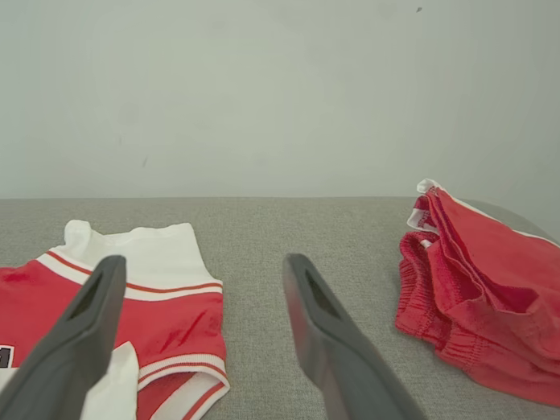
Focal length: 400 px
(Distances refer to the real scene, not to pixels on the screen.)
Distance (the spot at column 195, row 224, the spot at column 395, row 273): 0.194 metres
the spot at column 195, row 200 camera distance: 0.462 metres
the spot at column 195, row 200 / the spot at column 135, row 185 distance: 0.189 metres
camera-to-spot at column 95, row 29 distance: 0.493 metres
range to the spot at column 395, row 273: 0.350 metres
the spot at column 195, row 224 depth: 0.402 metres
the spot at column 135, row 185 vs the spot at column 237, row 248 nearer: The spot at column 237, row 248
